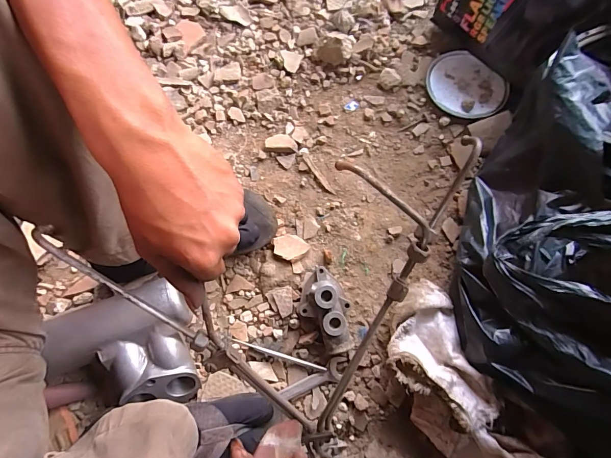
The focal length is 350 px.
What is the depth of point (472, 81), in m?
0.604
